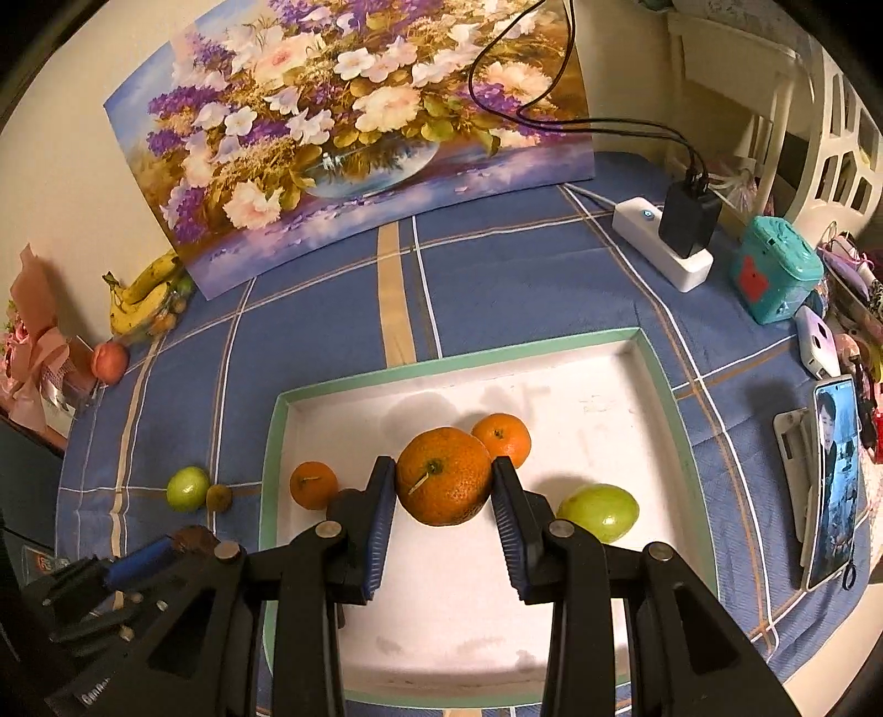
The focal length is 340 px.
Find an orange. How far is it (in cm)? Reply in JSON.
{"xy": [442, 471], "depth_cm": 10.5}
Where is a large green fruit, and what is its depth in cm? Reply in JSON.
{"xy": [602, 509], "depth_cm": 16.0}
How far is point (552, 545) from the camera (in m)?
0.072
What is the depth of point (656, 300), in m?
0.250
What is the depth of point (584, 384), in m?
0.234
